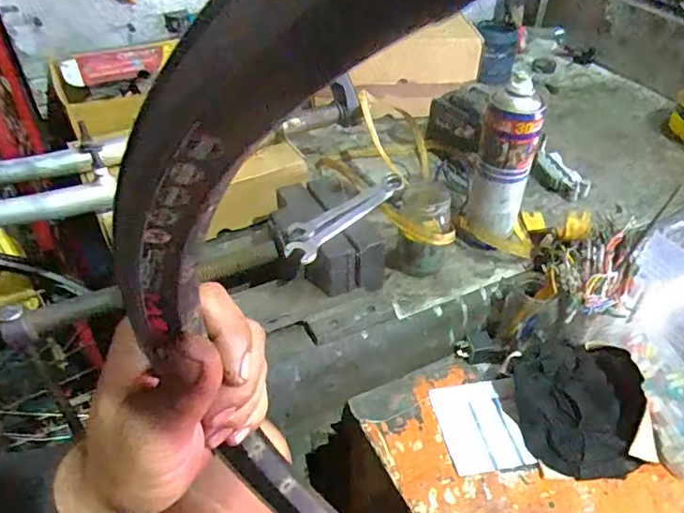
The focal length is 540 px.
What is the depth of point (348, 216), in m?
0.593
